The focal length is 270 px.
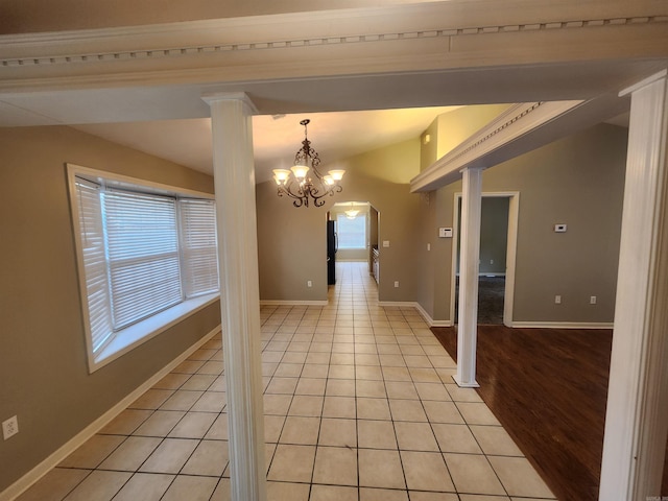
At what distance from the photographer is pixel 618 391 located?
1.08 meters

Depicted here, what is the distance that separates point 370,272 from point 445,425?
22.8 ft

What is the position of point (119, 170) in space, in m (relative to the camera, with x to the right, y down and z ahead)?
(-1.88, -0.70, 2.35)

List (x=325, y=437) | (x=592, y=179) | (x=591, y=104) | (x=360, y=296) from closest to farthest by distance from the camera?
(x=591, y=104) → (x=325, y=437) → (x=592, y=179) → (x=360, y=296)

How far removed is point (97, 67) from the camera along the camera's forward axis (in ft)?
3.32

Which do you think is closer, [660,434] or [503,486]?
[660,434]

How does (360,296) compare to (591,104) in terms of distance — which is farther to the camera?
(360,296)

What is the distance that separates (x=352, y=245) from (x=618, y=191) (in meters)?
8.33

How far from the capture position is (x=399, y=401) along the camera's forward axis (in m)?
2.46

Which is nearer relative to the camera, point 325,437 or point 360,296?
point 325,437

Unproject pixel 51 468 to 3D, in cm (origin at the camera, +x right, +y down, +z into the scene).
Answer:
(-189, 146, 179)

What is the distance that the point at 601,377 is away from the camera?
9.28ft

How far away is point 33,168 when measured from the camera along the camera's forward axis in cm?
172

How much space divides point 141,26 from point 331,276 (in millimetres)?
6566

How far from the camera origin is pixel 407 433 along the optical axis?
81.6 inches

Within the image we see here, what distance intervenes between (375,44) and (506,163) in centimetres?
394

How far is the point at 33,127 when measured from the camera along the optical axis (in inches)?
67.1

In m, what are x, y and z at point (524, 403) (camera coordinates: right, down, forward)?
(1.73, 1.39, 2.43)

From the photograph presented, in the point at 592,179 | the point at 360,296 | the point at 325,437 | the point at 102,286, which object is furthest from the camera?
the point at 360,296

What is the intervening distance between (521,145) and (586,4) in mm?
1089

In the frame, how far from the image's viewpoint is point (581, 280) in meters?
4.05

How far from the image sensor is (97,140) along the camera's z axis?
2.14 metres

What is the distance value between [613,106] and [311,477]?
8.54ft
